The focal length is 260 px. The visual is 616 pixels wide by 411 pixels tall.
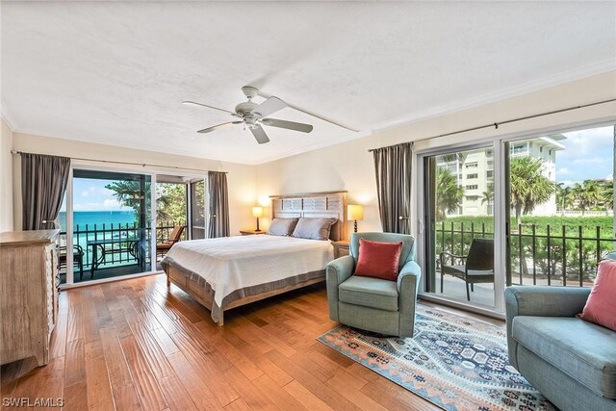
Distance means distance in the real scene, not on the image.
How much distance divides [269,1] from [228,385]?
254 centimetres

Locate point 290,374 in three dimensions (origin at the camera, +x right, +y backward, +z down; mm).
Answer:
(-135, -1956, 1282)

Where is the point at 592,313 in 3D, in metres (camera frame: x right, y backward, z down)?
(1.82, -1.66, 0.69)

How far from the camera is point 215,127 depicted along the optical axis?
2801mm

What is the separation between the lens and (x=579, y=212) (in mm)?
2557

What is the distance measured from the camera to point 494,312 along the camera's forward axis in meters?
2.91

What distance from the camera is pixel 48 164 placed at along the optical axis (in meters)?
3.86

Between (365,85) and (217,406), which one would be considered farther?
(365,85)

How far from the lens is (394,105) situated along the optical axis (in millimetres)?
3107

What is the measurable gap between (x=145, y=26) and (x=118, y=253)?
15.0ft

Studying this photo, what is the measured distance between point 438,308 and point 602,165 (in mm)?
2161

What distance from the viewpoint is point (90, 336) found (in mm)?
2553

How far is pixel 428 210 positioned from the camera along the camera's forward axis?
3.56m

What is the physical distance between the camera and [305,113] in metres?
3.27

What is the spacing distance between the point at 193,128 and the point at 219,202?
208cm

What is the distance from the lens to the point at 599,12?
1.66m

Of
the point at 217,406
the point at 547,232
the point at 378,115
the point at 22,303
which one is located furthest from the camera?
the point at 378,115

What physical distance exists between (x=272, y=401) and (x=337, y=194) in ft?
10.5

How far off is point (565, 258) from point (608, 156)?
1.05m

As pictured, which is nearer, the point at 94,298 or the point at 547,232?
the point at 547,232

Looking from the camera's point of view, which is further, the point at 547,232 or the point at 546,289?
the point at 547,232

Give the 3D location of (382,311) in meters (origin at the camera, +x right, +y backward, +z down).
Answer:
(0.70, -2.42, 0.99)

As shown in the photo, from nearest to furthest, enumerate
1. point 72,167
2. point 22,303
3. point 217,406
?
point 217,406, point 22,303, point 72,167
